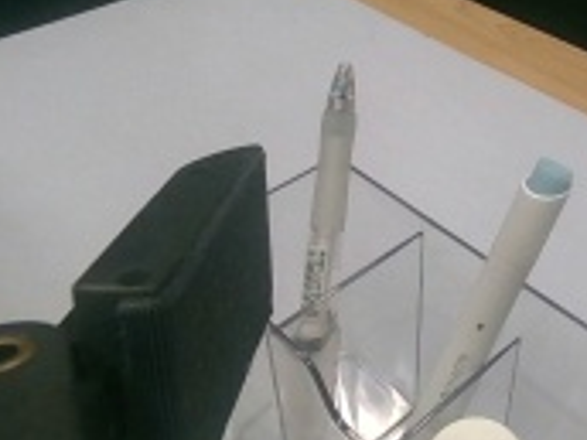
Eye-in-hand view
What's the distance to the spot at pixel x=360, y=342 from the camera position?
About 24.5 cm from the camera.
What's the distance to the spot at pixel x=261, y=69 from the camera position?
About 50.0 cm from the camera.
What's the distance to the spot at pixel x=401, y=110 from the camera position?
About 45.3 cm from the camera.
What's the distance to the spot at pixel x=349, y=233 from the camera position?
About 25.4 cm from the camera.
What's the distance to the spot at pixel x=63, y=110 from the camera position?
About 47.6 cm from the camera.
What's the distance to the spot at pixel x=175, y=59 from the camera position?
About 51.5 cm from the camera.
